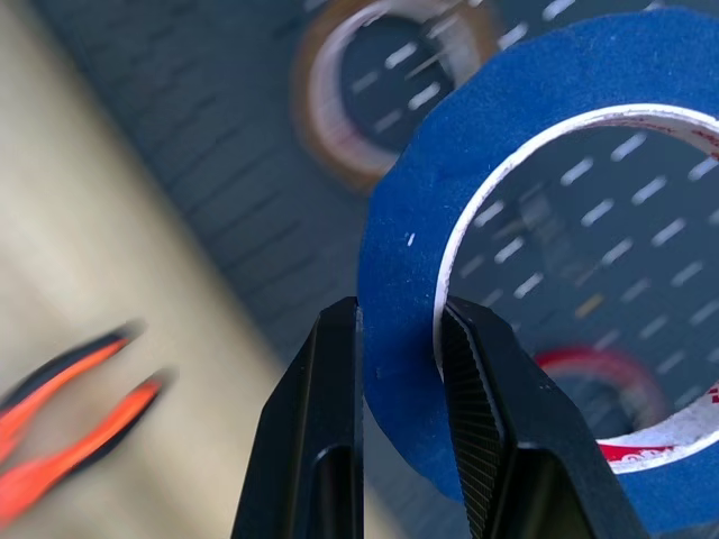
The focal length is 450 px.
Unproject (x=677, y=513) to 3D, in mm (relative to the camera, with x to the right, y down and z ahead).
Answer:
(70, 53, 95)

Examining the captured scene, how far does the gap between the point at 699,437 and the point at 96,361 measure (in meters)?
0.26

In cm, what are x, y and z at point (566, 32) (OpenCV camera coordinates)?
(4.4, -4.9, 9.0)

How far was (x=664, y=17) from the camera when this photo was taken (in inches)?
3.50

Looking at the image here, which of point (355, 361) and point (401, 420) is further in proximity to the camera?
point (401, 420)

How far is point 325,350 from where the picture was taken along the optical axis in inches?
2.87

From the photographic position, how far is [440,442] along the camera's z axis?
0.10m

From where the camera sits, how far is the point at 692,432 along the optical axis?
3.94 inches

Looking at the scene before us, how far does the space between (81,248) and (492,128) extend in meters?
0.26

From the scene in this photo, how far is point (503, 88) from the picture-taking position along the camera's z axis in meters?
0.09

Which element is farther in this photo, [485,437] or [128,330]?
[128,330]

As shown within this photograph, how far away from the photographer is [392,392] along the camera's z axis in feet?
0.32

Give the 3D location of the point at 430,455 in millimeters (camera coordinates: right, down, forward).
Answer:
(17, 42, 100)

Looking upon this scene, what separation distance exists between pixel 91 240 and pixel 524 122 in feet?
0.86

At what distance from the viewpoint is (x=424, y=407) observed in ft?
0.32

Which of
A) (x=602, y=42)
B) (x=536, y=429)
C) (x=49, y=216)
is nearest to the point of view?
(x=536, y=429)

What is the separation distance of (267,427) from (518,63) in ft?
0.28

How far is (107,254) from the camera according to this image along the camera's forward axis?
0.27m

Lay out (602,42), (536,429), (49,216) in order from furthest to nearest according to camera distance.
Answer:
(49,216), (602,42), (536,429)

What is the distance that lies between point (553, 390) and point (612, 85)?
67 mm

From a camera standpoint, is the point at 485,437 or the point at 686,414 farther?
the point at 686,414

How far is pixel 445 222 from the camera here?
0.09 meters

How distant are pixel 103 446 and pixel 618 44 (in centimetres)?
27.4
